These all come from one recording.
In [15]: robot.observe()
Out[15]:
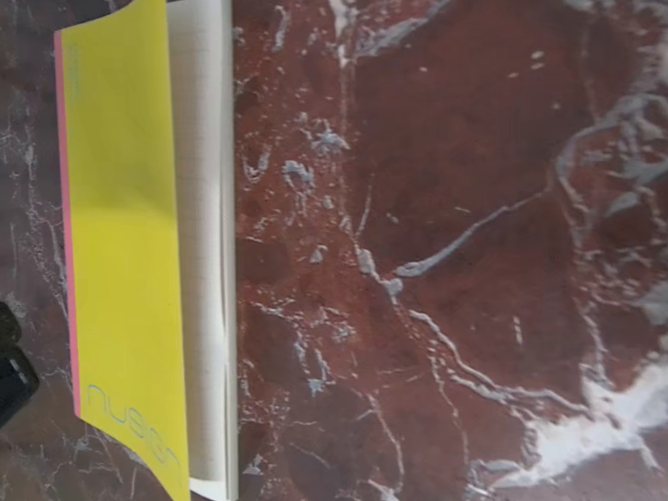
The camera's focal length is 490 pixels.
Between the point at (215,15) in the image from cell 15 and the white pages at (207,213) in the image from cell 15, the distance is 7.8 cm.
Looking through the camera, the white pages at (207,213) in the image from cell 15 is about 24.0 cm away.
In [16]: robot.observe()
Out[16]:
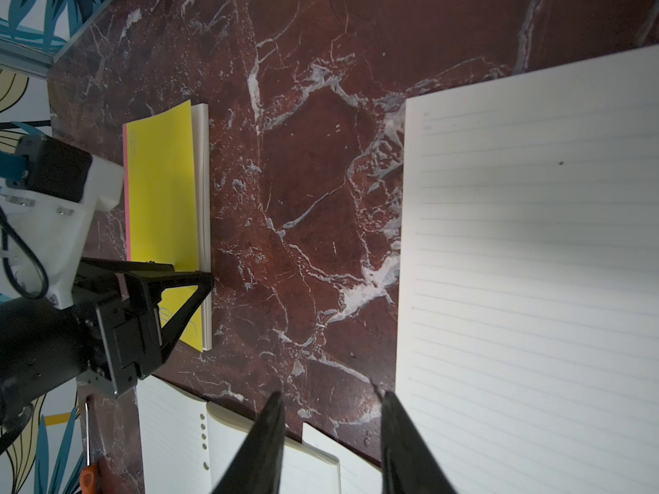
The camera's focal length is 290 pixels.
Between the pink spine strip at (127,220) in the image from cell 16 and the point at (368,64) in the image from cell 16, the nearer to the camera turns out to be the point at (368,64) in the image from cell 16.
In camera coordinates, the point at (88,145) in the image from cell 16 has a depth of 40.2 cm.
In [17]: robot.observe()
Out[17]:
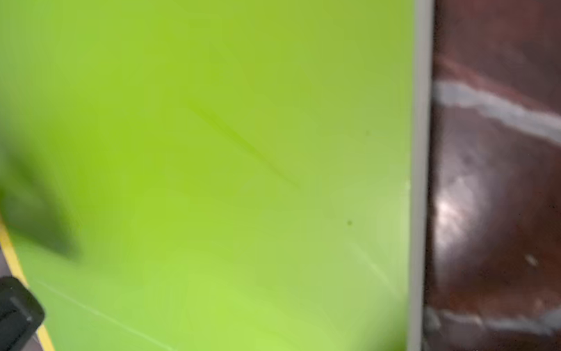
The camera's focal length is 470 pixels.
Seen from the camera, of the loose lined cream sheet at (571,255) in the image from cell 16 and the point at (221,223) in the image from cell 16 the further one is the point at (221,223) in the image from cell 16.
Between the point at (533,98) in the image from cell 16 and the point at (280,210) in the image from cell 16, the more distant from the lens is the point at (280,210) in the image from cell 16.
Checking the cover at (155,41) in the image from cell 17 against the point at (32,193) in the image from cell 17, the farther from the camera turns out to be the point at (32,193) in the image from cell 17.
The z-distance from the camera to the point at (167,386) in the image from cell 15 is 26.7 cm.
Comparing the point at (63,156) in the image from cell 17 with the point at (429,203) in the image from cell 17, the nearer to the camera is the point at (429,203) in the image from cell 17.
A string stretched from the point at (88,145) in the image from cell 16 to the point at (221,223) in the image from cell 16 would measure 30.3 cm.
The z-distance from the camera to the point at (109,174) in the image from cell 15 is 29.5 cm.
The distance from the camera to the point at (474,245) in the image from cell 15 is 14.8 cm.
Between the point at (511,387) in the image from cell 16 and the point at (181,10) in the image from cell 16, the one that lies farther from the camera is the point at (181,10) in the image from cell 16.
